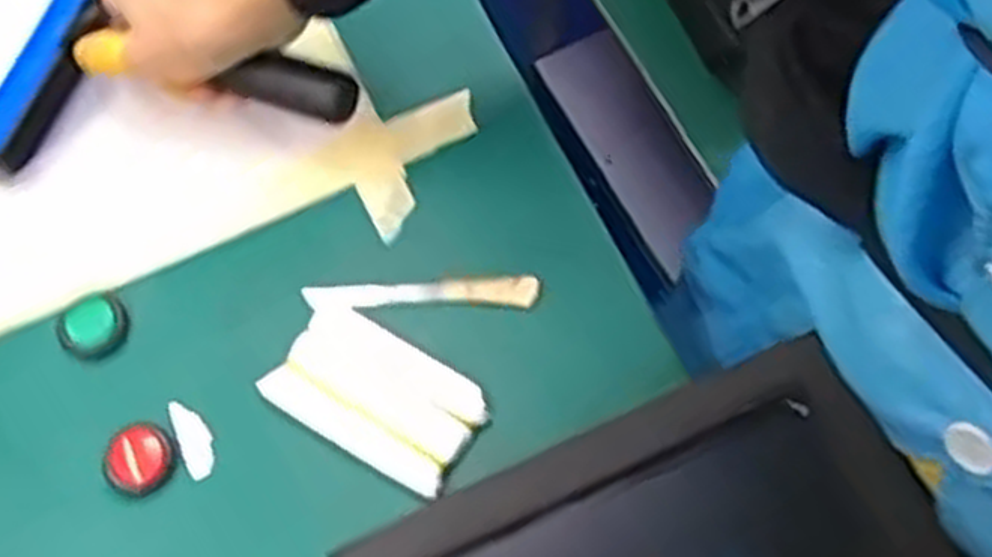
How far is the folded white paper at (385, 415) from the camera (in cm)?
56.3
